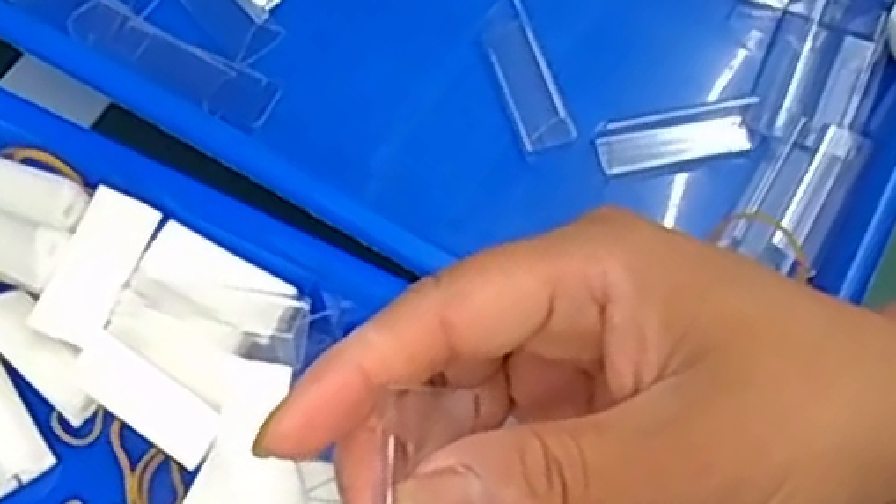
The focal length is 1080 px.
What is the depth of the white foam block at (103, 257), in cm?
31.8
